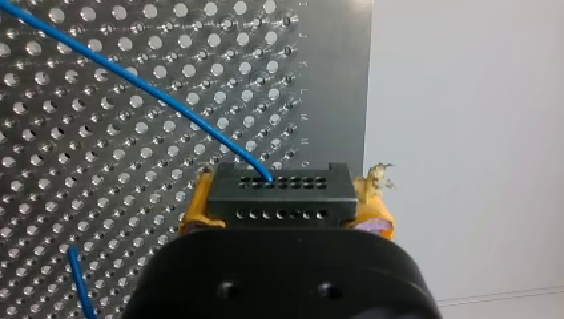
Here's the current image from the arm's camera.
I'd like the distance from the camera to the spot at pixel (458, 285). 20.9in.
I'd like the distance from the camera to the spot at pixel (511, 48). 15.5in.
I'd like the distance from the camera to the spot at pixel (240, 87). 11.9in.
I'd like the distance from the camera to the spot at pixel (438, 36). 15.0in.
